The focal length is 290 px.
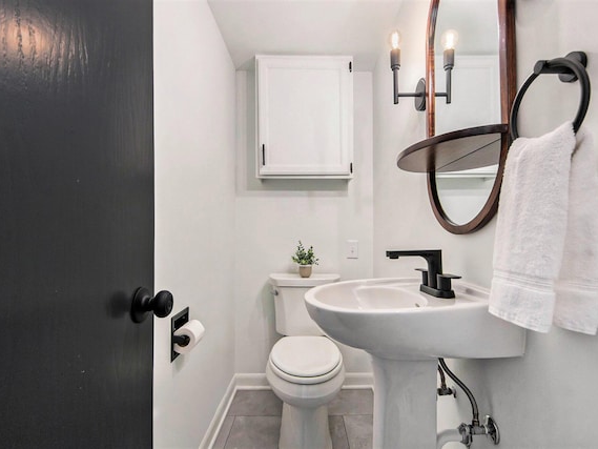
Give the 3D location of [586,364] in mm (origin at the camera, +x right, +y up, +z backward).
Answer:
(528, -256, -507)

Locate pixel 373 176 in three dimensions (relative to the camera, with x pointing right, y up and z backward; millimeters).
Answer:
(536, 345, -2024)

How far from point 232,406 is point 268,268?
0.87 meters

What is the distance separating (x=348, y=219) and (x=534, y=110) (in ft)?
4.64

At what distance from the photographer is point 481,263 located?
0.82 m

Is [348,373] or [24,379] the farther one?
[348,373]

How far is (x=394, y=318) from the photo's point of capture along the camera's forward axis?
652 millimetres

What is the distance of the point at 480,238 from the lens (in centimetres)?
82

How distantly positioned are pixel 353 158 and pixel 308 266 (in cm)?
81

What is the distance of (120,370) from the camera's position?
0.49m

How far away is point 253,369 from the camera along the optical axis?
200 centimetres

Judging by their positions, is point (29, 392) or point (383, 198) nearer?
point (29, 392)

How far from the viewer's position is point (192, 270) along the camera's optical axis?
4.10 feet

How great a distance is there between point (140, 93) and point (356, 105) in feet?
5.74

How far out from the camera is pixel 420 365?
2.61 feet

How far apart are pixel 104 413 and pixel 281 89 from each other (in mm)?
1827

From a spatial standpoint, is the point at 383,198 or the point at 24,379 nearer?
the point at 24,379

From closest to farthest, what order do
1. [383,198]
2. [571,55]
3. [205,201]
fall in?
[571,55] < [205,201] < [383,198]

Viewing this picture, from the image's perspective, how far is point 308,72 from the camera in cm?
185

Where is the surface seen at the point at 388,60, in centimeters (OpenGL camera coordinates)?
(53, 97, -167)

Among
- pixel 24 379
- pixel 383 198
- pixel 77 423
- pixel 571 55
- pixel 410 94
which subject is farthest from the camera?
pixel 383 198

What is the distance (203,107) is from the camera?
1.40 m

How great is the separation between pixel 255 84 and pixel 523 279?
6.10 ft
